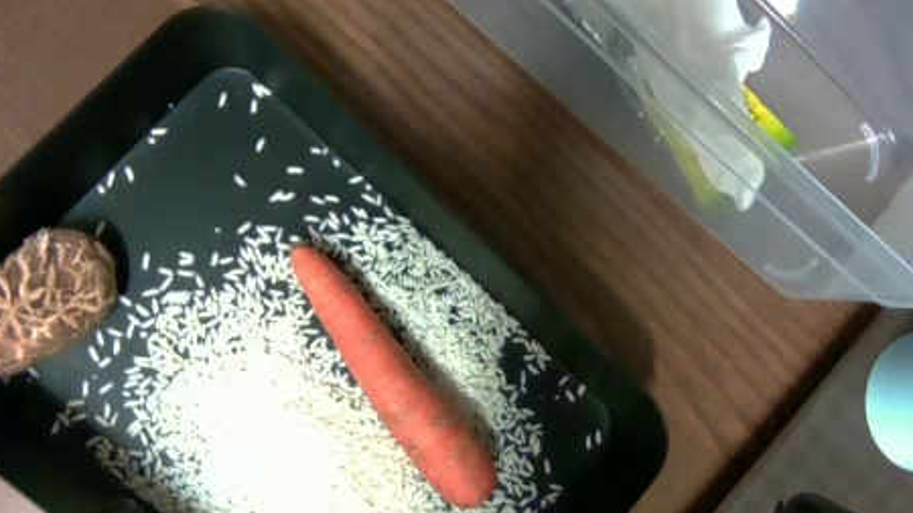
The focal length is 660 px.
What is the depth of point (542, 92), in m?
0.32
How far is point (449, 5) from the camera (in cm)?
31.2
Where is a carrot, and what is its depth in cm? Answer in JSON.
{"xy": [425, 422], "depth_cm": 27.7}
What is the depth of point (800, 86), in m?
0.34
